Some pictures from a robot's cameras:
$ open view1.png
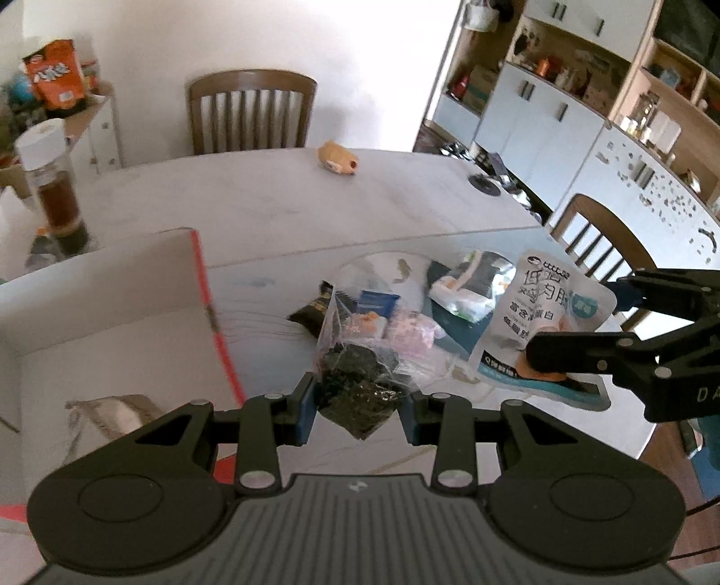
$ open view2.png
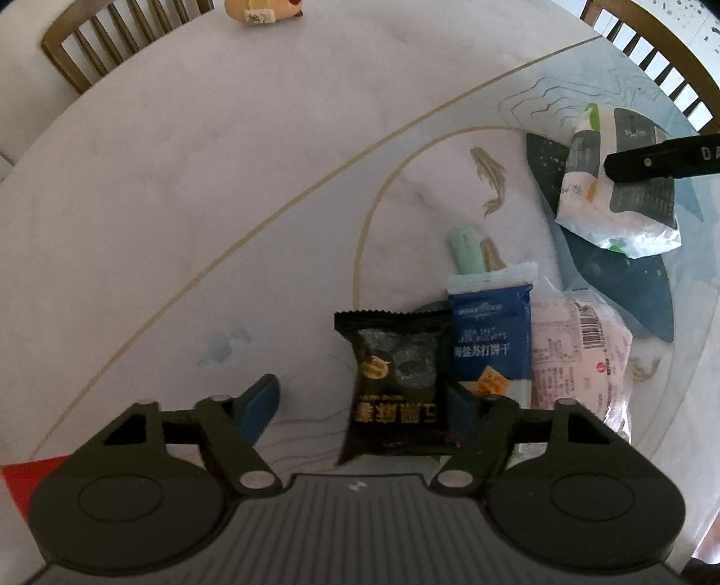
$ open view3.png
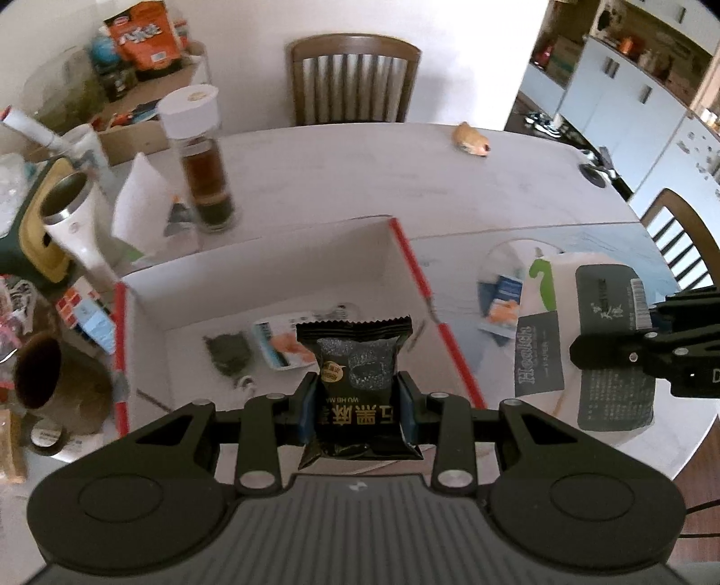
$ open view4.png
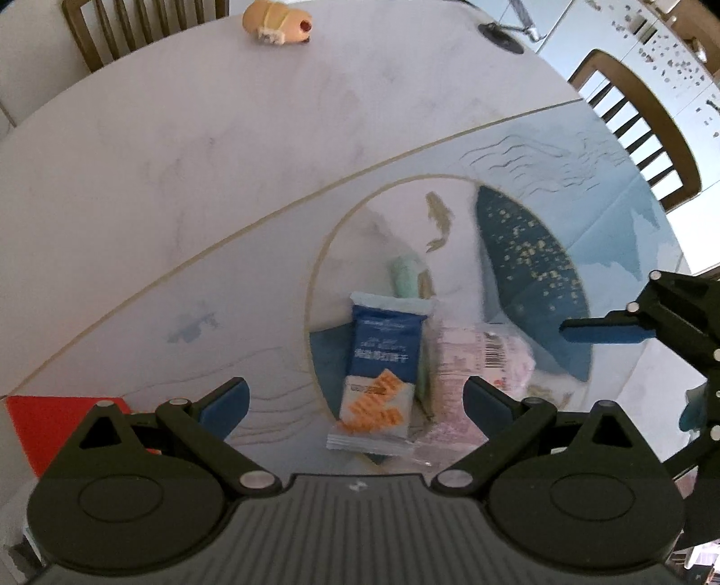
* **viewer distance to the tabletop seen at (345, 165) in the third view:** 52.5 centimeters
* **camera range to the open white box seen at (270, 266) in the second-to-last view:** 31.9 centimeters
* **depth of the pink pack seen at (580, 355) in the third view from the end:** 12.8 centimeters
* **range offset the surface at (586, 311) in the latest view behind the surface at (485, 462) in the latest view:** 18.3 centimeters
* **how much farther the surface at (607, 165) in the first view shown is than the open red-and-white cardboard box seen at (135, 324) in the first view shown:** 98.7 centimeters
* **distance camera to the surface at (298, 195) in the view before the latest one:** 47.5 centimeters
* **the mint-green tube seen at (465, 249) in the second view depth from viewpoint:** 17.3 centimeters
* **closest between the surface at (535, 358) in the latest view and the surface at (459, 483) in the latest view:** the surface at (459, 483) in the latest view
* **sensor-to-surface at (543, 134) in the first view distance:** 158.9 centimeters
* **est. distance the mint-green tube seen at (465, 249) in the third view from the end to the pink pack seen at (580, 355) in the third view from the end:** 8.2 centimeters
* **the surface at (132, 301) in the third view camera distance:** 26.7 centimeters
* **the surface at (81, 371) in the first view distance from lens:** 26.6 centimeters
